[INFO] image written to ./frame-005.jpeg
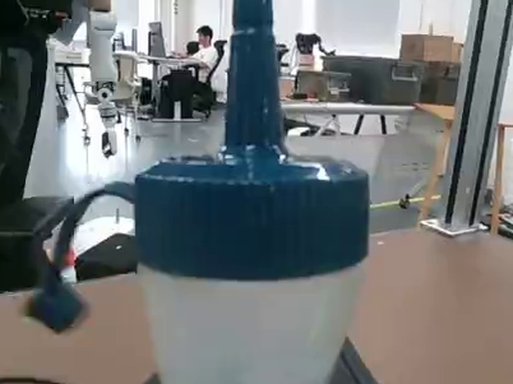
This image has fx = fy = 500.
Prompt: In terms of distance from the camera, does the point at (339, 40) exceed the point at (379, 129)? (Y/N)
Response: Y

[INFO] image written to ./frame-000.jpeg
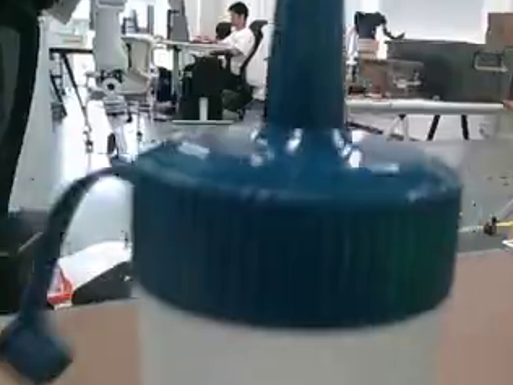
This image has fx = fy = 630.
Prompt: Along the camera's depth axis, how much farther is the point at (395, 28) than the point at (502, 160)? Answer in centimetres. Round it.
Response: 248

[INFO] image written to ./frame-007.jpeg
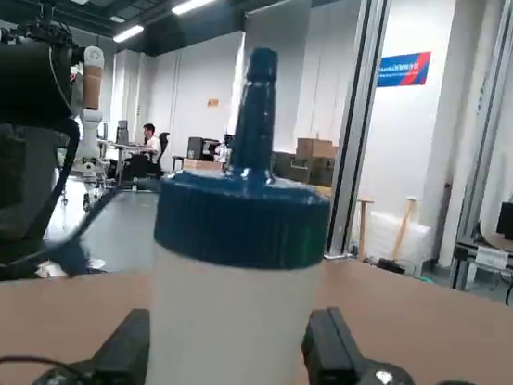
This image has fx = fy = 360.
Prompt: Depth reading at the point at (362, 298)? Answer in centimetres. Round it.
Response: 47

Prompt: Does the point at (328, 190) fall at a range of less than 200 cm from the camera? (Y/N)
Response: N

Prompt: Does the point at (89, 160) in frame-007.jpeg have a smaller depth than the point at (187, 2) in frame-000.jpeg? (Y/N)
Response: Y

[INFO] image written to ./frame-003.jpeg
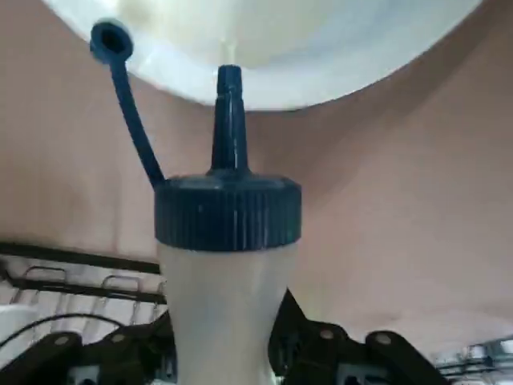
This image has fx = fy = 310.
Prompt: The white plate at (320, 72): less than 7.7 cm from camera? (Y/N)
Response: N

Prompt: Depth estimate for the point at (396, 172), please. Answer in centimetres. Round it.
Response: 23

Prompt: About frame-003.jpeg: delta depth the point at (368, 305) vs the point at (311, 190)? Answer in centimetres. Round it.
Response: 25

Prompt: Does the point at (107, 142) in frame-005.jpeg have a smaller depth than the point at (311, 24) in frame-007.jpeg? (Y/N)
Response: Y

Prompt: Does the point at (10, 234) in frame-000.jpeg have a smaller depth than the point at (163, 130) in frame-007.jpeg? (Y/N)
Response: Y

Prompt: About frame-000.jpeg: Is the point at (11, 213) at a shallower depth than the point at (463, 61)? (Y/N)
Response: Y

